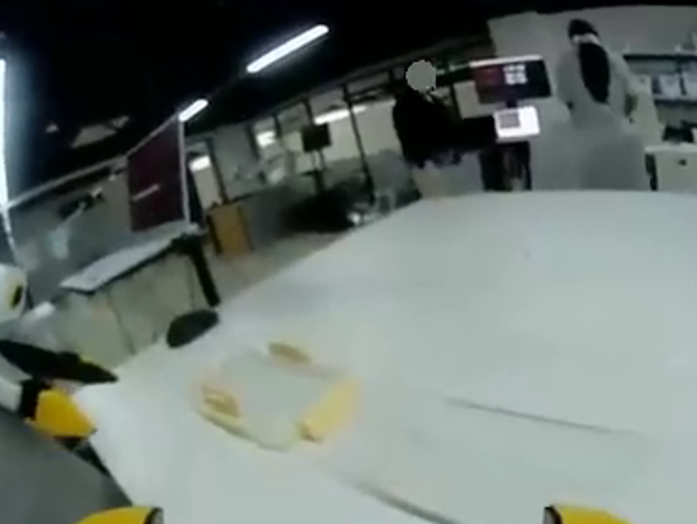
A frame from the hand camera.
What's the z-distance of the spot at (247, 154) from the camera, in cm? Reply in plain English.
The distance between the lens and the spot at (247, 154) is 513.2 cm.

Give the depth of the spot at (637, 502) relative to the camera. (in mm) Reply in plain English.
The range from the camera to the spot at (637, 502) is 158 mm.

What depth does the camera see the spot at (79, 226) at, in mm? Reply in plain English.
The estimated depth of the spot at (79, 226) from the camera is 4249 mm.

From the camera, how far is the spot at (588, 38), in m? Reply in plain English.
The camera is separated from the spot at (588, 38) by 1.842 m.

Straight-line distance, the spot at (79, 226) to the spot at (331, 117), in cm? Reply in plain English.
Going straight from the spot at (79, 226) to the spot at (331, 117) covers 355.5 cm.

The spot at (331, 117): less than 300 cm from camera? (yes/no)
no

